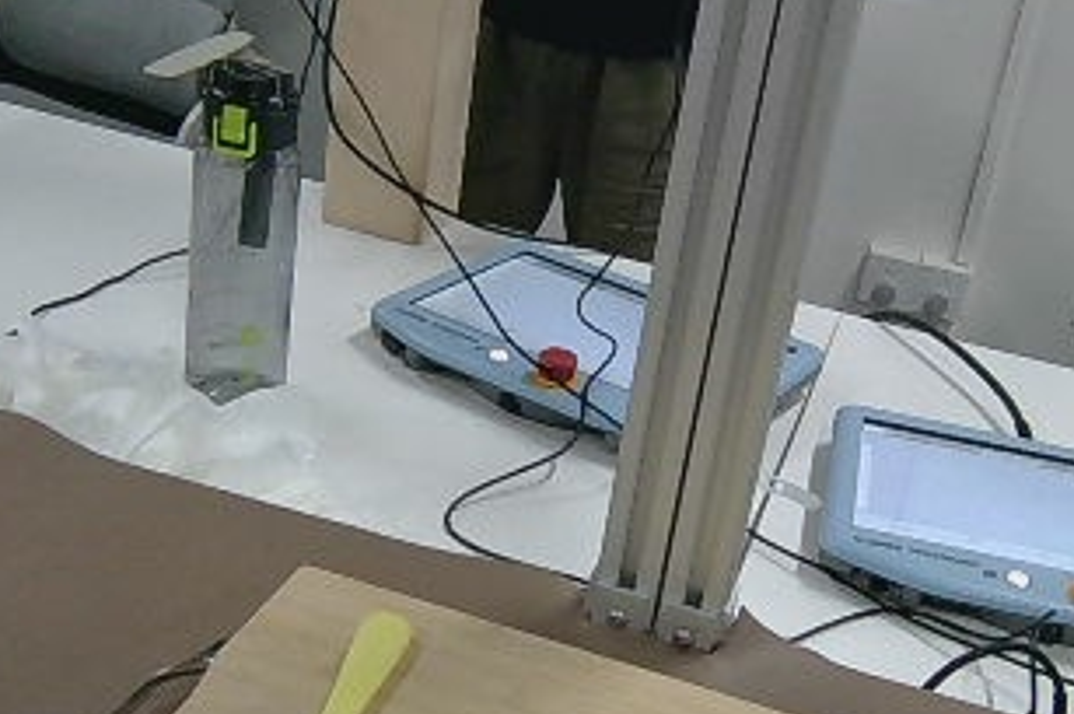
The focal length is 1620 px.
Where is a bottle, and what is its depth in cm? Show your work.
Pixel: (250, 103)
Opposite edges: (190, 227), (295, 231)
Apparent span = sqrt((295 - 190)**2 + (231 - 227)**2) = 105 px
Real span ~ 6.7 cm
Distance from the camera = focal length * real span / apparent span = 1620 * 6.7 / 105 = 103.4 cm
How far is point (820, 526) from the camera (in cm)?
104.1
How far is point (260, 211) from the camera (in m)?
1.05
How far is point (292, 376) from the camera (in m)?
1.17
